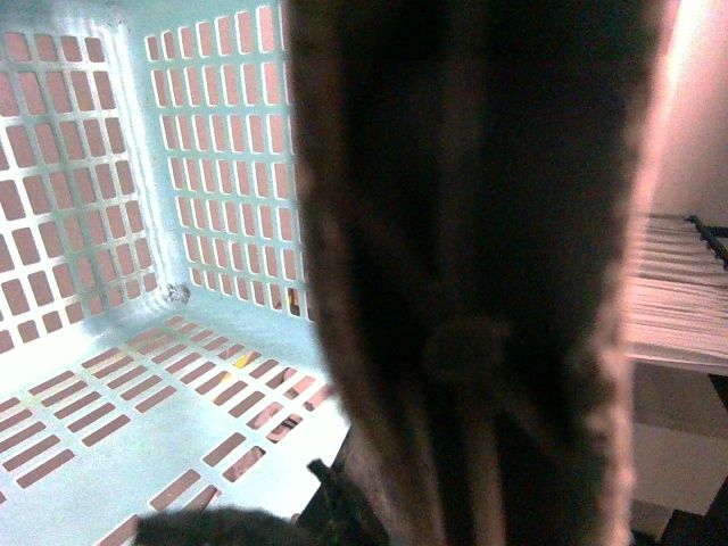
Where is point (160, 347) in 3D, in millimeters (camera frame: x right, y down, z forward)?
(-133, 45, 297)

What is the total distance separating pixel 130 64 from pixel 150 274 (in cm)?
13.7

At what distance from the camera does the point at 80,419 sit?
0.827 ft

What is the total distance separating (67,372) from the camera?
281 mm

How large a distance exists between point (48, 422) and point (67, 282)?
8.3 centimetres

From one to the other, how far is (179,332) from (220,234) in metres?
0.072

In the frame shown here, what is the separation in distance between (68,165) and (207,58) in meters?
0.103

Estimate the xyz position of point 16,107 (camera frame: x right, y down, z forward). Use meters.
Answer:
(-0.184, -0.091, 0.238)

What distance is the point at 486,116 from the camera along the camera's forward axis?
0.256ft

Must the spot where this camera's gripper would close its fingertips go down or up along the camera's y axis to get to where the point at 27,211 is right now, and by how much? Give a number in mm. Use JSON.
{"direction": "up", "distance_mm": 60}

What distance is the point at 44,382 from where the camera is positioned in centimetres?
27.2

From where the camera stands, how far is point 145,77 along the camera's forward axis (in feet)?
0.915

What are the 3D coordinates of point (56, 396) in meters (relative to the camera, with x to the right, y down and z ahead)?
(-0.182, 0.069, 0.266)

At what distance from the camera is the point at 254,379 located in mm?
265

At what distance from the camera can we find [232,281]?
12.78 inches

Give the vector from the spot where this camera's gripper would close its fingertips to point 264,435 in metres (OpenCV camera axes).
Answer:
(-0.060, 0.059, 0.133)

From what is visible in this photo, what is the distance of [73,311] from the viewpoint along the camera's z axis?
0.928 feet

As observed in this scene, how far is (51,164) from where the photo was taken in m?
0.258

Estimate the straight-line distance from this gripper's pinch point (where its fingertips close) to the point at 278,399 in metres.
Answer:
0.169

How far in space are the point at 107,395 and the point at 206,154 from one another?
0.521ft

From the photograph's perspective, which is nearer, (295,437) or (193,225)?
(295,437)

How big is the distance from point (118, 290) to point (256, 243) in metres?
0.099
